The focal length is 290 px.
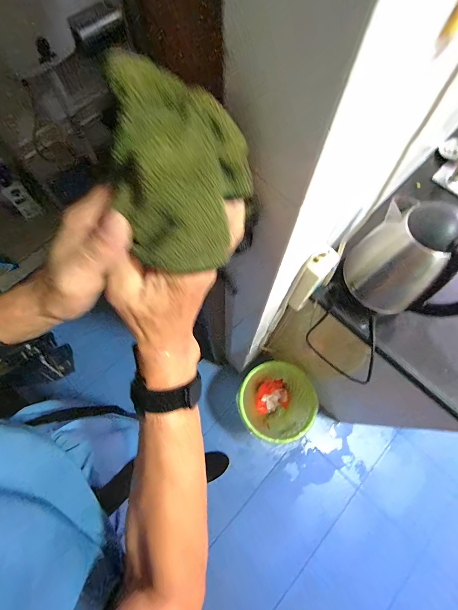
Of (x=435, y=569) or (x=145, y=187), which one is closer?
(x=145, y=187)

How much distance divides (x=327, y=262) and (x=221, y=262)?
31.0cm

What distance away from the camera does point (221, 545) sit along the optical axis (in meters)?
1.18

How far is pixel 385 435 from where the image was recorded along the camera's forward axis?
4.090ft

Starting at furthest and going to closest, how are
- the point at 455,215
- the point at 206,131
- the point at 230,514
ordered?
1. the point at 230,514
2. the point at 455,215
3. the point at 206,131

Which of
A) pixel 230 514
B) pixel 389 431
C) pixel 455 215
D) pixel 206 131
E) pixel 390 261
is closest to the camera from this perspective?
pixel 206 131

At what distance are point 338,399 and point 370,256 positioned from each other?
3.096 ft

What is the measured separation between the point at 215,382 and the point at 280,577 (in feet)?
2.46

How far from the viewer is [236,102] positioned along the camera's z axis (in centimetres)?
23.7

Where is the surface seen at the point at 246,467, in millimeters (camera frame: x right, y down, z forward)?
(71, 679, 1213)

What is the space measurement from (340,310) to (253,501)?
0.94m

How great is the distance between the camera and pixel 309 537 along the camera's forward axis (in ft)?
3.67

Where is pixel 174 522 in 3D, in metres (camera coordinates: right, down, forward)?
(-0.047, 0.189, 0.252)

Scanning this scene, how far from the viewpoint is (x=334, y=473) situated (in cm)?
118.4

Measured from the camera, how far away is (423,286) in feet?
1.64

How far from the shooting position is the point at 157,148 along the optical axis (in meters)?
0.17

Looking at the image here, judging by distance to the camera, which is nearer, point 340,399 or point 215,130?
point 215,130

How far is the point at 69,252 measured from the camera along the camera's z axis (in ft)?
0.68

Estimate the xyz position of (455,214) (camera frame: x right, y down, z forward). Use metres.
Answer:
(0.330, -0.132, 0.423)

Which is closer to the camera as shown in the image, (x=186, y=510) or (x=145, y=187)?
(x=145, y=187)

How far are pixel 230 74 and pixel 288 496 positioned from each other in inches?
53.72

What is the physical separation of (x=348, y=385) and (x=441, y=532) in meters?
0.72

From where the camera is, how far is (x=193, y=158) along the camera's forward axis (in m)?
0.17
